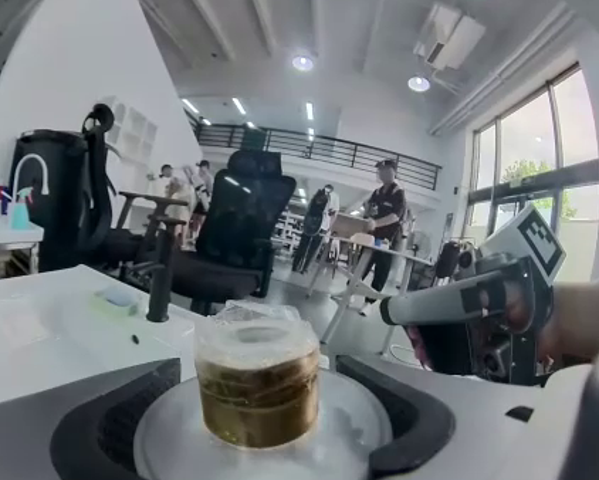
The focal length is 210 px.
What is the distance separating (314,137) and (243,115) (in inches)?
87.30

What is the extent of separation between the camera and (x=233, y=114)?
19.185ft

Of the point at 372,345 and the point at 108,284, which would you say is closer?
the point at 108,284

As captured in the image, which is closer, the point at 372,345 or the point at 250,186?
the point at 250,186

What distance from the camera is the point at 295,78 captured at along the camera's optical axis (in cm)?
565.8

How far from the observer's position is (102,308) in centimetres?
30.2

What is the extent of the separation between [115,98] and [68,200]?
76.70 inches

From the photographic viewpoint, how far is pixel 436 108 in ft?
18.333

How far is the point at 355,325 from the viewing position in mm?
1990

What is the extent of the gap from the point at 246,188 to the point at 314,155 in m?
5.312

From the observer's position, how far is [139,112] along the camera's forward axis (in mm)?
2278

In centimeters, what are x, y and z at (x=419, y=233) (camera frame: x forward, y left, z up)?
(588.6, -340.7, 20.5)

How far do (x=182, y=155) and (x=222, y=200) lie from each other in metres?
3.450

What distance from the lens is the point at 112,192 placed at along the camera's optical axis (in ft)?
4.076

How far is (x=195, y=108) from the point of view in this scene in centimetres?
585.5

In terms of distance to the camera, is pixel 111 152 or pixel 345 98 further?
pixel 345 98

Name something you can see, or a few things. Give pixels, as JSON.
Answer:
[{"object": "gold cap", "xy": [259, 382]}, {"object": "counter", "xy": [36, 328]}]

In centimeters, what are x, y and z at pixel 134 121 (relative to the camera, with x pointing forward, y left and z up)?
(222.0, 219.6, 171.0)
